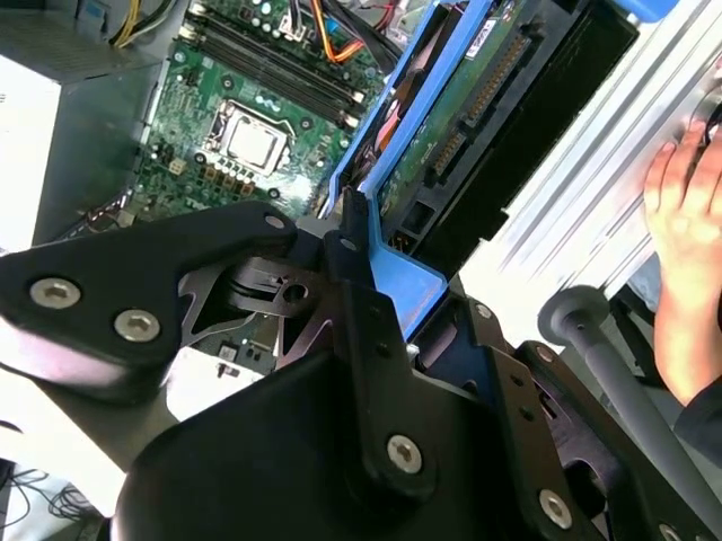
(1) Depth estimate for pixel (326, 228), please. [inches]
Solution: 5.1 inches.
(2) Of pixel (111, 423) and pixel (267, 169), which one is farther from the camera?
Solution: Pixel (267, 169).
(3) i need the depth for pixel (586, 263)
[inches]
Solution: 19.3 inches.
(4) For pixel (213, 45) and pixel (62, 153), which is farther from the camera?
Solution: Pixel (213, 45).
